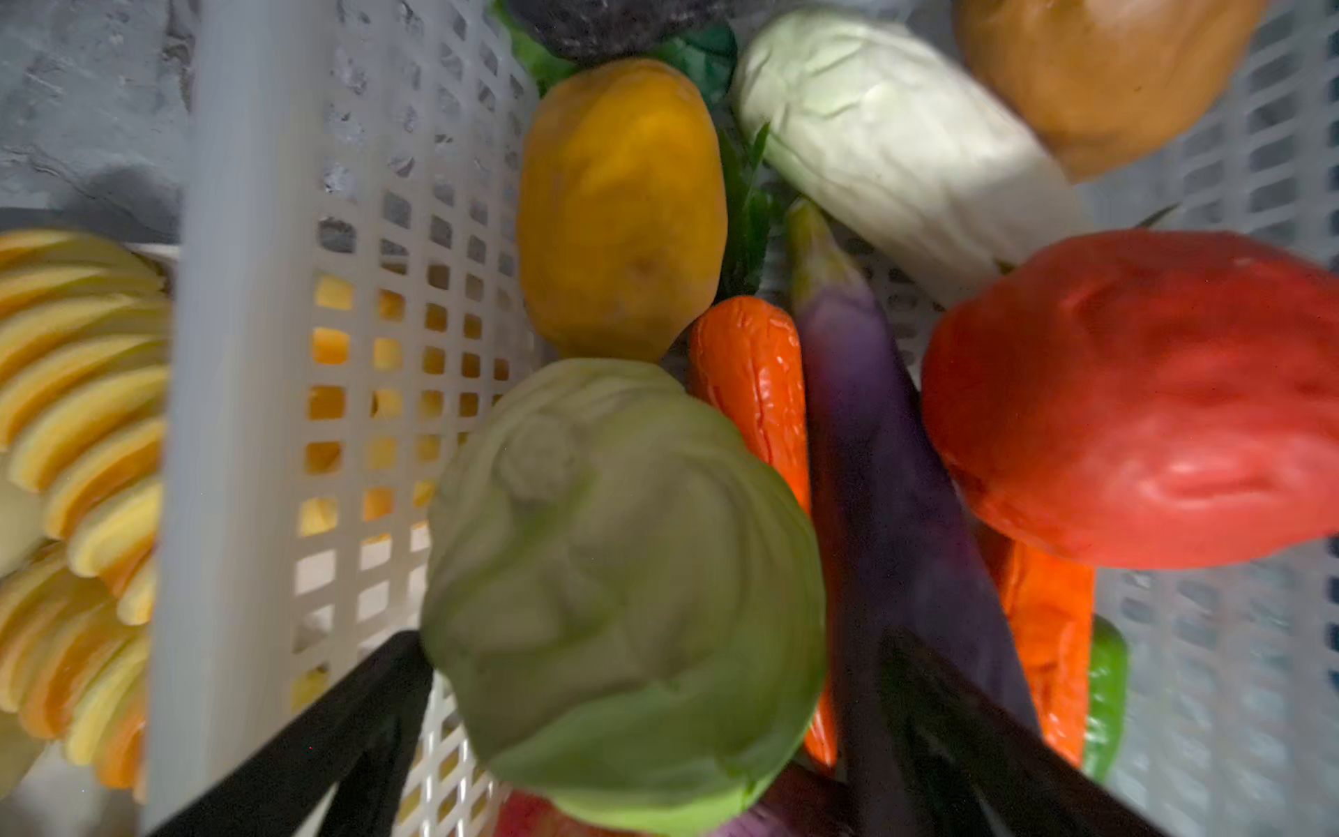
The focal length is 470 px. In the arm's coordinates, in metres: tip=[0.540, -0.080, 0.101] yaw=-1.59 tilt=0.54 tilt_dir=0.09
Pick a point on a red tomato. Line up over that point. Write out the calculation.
Red tomato: at (1144, 406)
Going straight down, the gripper lands at: (654, 662)
Offset right in the image ~ 0.092 m
Offset up in the image ~ 0.048 m
Image right, in the arm's axes = (cos(yaw), sin(yaw)) = (cos(-1.59), sin(-1.59)) = (-0.019, -1.000)
Image up, in the arm's axes = (-sin(yaw), cos(yaw)) = (1.000, -0.019)
Move = offset right * image right + offset up * image up = 0.092 * (-0.019, -1.000) + 0.048 * (1.000, -0.019) = (0.046, -0.093) m
New position = tip + move = (0.540, -0.080) + (0.046, -0.093) = (0.586, -0.173) m
Distance to move = sqrt(0.046**2 + (-0.093)**2) = 0.104 m
Lined up already (within 0.02 m)? 0.104 >= 0.02, so no
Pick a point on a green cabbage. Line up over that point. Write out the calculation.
Green cabbage: at (623, 572)
Going straight down, the gripper lands at: (654, 662)
Offset right in the image ~ -0.003 m
Offset up in the image ~ 0.022 m
Image right, in the arm's axes = (cos(yaw), sin(yaw)) = (cos(-1.59), sin(-1.59)) = (-0.019, -1.000)
Image up, in the arm's axes = (-sin(yaw), cos(yaw)) = (1.000, -0.019)
Move = offset right * image right + offset up * image up = -0.003 * (-0.019, -1.000) + 0.022 * (1.000, -0.019) = (0.022, 0.003) m
New position = tip + move = (0.540, -0.080) + (0.022, 0.003) = (0.562, -0.077) m
Distance to move = sqrt(0.022**2 + 0.003**2) = 0.022 m
Lined up already (within 0.02 m)? 0.022 >= 0.02, so no
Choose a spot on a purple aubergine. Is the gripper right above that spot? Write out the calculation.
Purple aubergine: at (890, 464)
Going straight down, the gripper lands at: (654, 662)
Offset right in the image ~ 0.064 m
Offset up in the image ~ 0.034 m
Image right, in the arm's axes = (cos(yaw), sin(yaw)) = (cos(-1.59), sin(-1.59)) = (-0.019, -1.000)
Image up, in the arm's axes = (-sin(yaw), cos(yaw)) = (1.000, -0.019)
Move = offset right * image right + offset up * image up = 0.064 * (-0.019, -1.000) + 0.034 * (1.000, -0.019) = (0.033, -0.065) m
New position = tip + move = (0.540, -0.080) + (0.033, -0.065) = (0.573, -0.145) m
Distance to move = sqrt(0.033**2 + (-0.065)**2) = 0.073 m
Lined up (within 0.02 m)? 0.073 >= 0.02, so no
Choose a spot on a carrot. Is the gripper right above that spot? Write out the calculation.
Carrot: at (754, 377)
Going straight down, the gripper lands at: (654, 662)
Offset right in the image ~ 0.028 m
Offset up in the image ~ 0.059 m
Image right, in the arm's axes = (cos(yaw), sin(yaw)) = (cos(-1.59), sin(-1.59)) = (-0.019, -1.000)
Image up, in the arm's axes = (-sin(yaw), cos(yaw)) = (1.000, -0.019)
Move = offset right * image right + offset up * image up = 0.028 * (-0.019, -1.000) + 0.059 * (1.000, -0.019) = (0.058, -0.029) m
New position = tip + move = (0.540, -0.080) + (0.058, -0.029) = (0.598, -0.109) m
Distance to move = sqrt(0.058**2 + (-0.029)**2) = 0.065 m
Lined up (within 0.02 m)? 0.065 >= 0.02, so no
